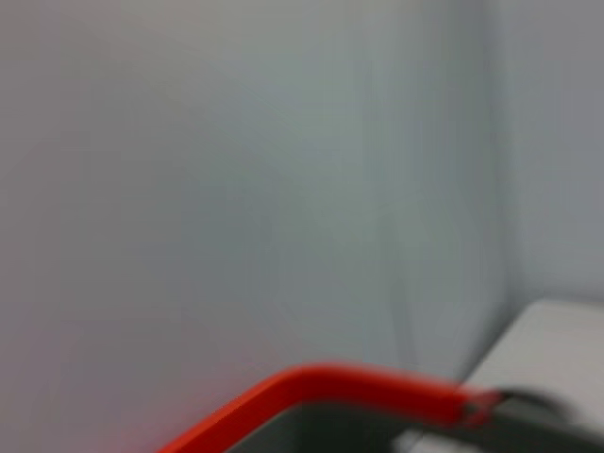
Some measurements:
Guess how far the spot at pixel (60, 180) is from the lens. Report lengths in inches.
I'd say 10.8 inches.
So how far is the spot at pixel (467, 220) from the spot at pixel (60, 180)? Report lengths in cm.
Straight line: 52.8 centimeters.
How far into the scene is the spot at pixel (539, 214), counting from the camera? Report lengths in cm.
That's 82.7 centimeters.
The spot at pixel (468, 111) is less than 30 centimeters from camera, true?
No.
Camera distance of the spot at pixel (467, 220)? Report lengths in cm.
69.5 centimeters, roughly.
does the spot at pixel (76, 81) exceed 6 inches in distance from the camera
Yes.
